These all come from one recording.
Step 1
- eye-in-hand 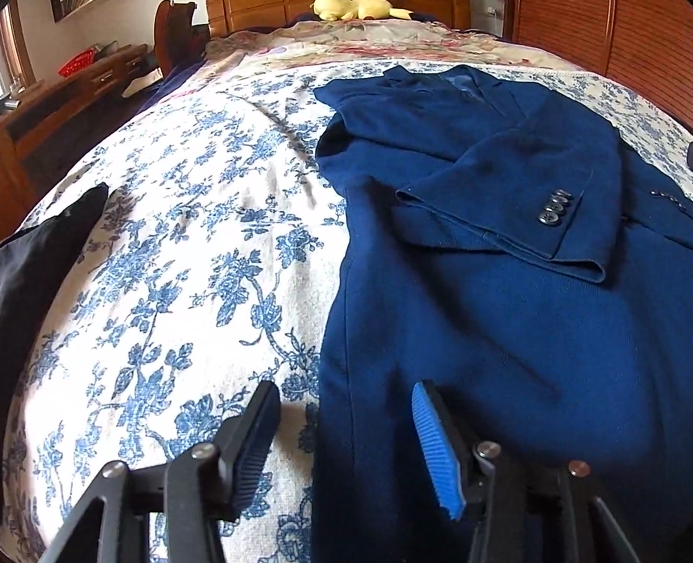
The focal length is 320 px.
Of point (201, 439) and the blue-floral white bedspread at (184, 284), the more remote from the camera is the blue-floral white bedspread at (184, 284).
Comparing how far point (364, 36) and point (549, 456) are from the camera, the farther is point (364, 36).
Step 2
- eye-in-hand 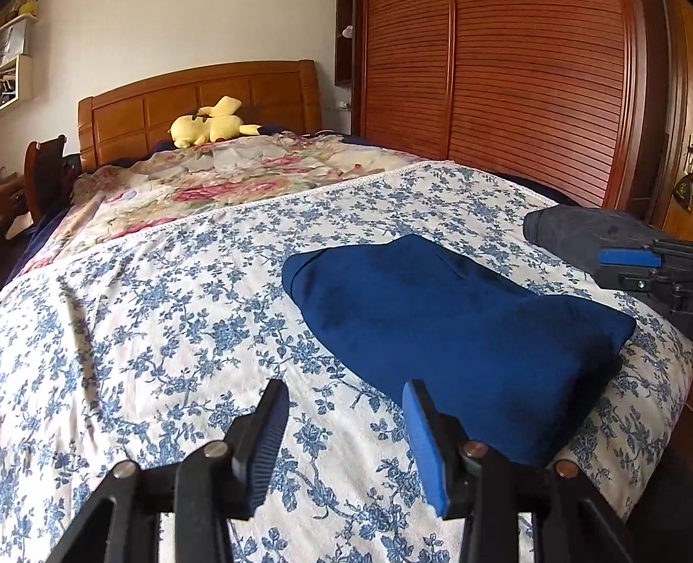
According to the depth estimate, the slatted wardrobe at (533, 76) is 72.1 centimetres from the camera.
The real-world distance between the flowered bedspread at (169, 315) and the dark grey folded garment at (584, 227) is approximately 68.3 centimetres.
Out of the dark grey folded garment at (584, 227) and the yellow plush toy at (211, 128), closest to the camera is the dark grey folded garment.
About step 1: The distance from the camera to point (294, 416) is 11.5 centimetres.
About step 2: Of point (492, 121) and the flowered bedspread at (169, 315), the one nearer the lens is the flowered bedspread at (169, 315).
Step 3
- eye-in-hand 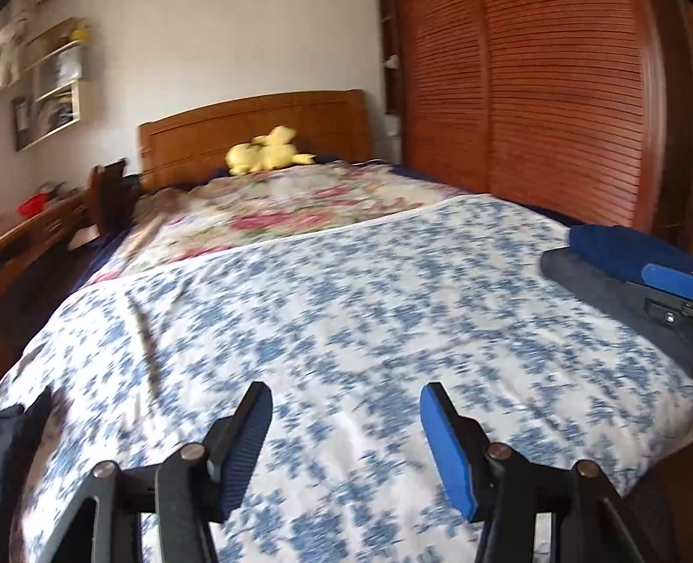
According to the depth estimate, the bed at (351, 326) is 51.5 centimetres from the camera.
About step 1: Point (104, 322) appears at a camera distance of 16.0 centimetres.
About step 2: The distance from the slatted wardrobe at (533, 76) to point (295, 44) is 157.2 centimetres.
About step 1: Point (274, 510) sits 8.6 centimetres from the camera.
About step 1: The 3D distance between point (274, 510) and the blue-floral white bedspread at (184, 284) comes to 14.4 centimetres.
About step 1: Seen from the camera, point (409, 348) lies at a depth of 12.4 centimetres.
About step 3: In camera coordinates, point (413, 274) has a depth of 65.3 centimetres.
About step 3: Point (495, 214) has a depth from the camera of 84.7 centimetres.
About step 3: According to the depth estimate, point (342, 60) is 180.8 centimetres from the camera.
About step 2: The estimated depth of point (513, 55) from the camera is 74.1 centimetres.
